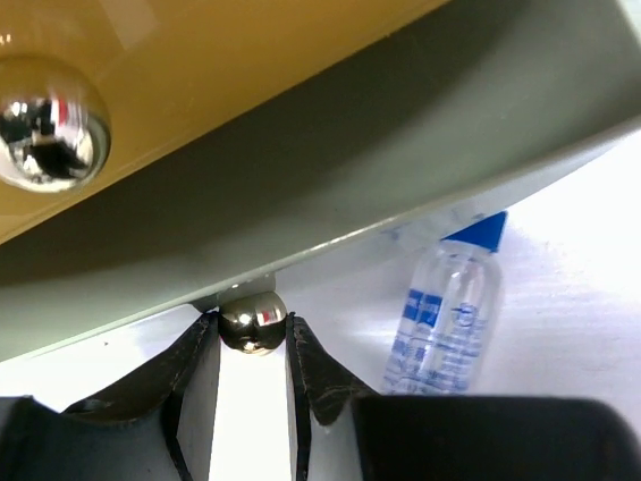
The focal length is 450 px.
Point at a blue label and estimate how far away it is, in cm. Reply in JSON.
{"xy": [446, 318], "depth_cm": 19.1}
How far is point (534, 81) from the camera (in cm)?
9.6
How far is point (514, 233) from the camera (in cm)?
18.3
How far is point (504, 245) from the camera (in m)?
0.18
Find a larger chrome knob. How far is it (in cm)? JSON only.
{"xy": [38, 123], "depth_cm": 8.1}
